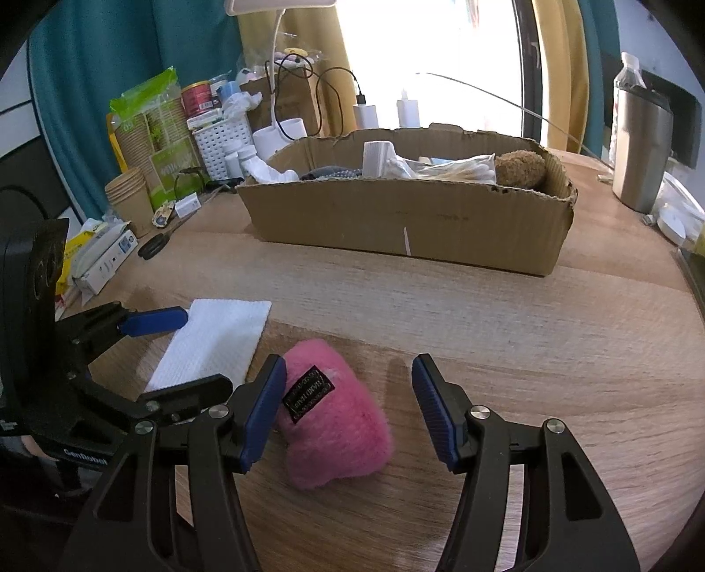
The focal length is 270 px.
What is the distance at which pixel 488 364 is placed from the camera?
13.0 centimetres

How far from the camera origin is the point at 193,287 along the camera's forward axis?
9.17 inches

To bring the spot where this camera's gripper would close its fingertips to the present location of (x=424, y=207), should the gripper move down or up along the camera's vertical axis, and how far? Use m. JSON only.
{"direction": "up", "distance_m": 0.086}

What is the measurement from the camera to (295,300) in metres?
0.195

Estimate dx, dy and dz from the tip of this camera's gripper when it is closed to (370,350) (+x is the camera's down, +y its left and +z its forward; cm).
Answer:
(0.0, -1.2, 2.5)

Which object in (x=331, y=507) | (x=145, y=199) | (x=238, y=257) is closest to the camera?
(x=331, y=507)

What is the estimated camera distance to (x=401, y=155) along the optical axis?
25.2 centimetres

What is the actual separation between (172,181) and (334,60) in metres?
0.414

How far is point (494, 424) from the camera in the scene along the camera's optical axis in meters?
0.068

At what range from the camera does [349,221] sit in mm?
193

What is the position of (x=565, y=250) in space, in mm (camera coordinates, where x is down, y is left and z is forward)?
(-31, -182, 173)

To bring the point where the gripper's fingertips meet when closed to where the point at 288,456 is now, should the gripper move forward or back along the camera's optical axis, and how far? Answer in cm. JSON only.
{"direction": "back", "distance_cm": 2.8}

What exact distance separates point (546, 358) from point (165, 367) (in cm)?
25.4

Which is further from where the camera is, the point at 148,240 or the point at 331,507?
the point at 148,240

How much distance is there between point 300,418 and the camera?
0.337ft

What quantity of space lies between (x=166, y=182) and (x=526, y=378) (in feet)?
1.793

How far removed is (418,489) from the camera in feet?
0.311

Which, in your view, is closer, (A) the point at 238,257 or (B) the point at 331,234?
(B) the point at 331,234

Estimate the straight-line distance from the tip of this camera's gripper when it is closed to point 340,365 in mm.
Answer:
9

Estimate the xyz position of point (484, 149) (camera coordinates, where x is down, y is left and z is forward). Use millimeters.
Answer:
(-133, -131, 212)

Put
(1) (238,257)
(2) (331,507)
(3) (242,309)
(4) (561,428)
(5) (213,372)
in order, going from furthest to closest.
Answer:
(1) (238,257) → (3) (242,309) → (5) (213,372) → (2) (331,507) → (4) (561,428)

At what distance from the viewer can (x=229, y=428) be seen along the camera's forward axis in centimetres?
7.0

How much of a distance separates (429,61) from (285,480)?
143.0cm

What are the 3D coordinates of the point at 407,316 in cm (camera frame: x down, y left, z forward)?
(1.8, -3.7, 16.6)

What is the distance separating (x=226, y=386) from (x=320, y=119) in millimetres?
502

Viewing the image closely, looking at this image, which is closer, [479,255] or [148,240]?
[479,255]

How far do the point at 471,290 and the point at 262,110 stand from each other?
0.491m
